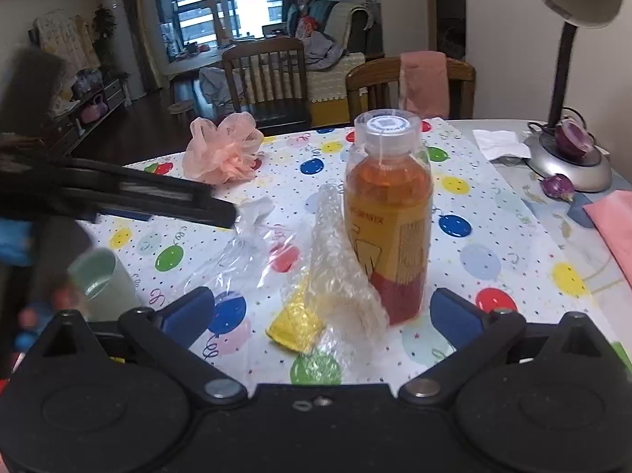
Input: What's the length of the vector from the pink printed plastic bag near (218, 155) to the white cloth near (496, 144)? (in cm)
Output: Approx. 47.0 centimeters.
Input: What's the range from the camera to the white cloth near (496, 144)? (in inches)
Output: Approx. 21.4 inches.
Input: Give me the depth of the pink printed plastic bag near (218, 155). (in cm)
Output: Approx. 47.9 centimeters.
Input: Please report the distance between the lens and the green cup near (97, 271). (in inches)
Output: Approx. 12.7 inches.
